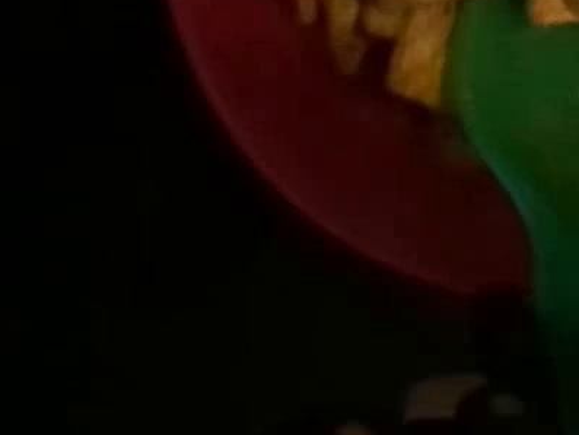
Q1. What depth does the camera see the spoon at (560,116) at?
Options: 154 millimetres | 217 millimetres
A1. 154 millimetres

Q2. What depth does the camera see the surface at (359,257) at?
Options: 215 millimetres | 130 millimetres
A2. 215 millimetres

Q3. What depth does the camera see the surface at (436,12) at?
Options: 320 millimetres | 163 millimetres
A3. 163 millimetres

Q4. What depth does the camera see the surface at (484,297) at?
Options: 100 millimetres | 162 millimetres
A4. 162 millimetres

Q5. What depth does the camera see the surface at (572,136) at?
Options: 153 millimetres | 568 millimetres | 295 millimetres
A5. 153 millimetres

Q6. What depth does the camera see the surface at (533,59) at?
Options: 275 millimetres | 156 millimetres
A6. 156 millimetres

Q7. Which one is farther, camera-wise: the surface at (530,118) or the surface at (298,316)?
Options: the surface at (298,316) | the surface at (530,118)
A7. the surface at (298,316)

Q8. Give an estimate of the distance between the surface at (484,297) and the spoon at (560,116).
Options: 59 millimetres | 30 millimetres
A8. 30 millimetres

